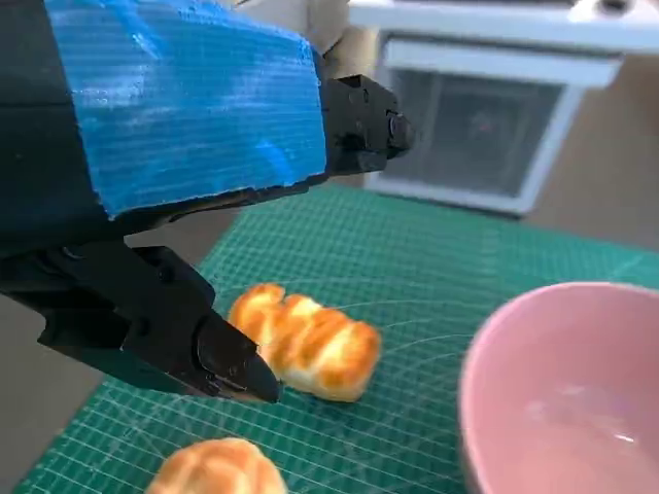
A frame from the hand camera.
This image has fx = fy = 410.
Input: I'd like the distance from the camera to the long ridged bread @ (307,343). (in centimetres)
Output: The camera is separated from the long ridged bread @ (307,343) by 27.0 centimetres.
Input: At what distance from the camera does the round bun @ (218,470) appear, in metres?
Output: Looking through the camera, the round bun @ (218,470) is about 0.209 metres away.
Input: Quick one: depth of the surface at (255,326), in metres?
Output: Seen from the camera, the surface at (255,326) lies at a depth of 0.280 metres.
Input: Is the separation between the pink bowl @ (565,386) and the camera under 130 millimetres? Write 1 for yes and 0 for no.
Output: 0
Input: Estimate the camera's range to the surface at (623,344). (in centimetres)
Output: From where the picture was taken, the surface at (623,344) is about 25.3 centimetres away.
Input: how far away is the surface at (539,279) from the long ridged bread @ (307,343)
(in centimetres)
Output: The vector from the long ridged bread @ (307,343) to the surface at (539,279) has a length of 24.2 centimetres.
